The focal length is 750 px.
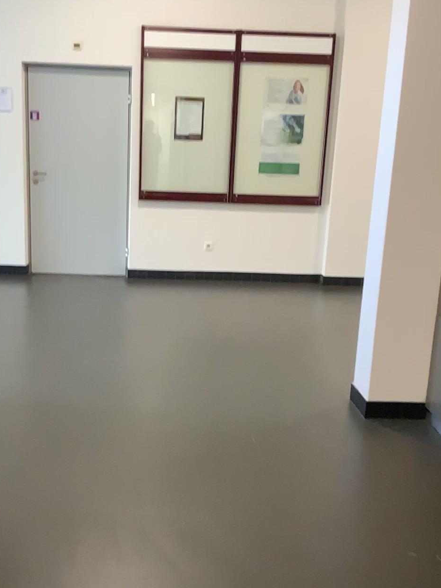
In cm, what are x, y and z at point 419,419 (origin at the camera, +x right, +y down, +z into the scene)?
(104, 66, 399)

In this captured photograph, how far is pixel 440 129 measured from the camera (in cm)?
375

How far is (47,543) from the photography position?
260 cm

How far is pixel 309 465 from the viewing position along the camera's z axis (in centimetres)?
339

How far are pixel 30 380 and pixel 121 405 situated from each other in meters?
0.66

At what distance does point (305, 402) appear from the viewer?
4.19m

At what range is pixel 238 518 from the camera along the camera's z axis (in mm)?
2866

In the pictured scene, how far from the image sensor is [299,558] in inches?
103

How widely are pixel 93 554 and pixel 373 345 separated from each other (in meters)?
2.01

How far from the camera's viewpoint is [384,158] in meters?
3.82

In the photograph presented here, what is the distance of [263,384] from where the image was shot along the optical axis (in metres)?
4.43

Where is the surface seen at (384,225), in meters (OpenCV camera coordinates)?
(0.82, -0.34, 3.86)

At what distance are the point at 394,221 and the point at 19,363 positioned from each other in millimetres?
2386

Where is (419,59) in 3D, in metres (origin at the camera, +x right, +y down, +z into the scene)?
(0.94, -1.11, 3.66)

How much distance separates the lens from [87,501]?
2.92 m
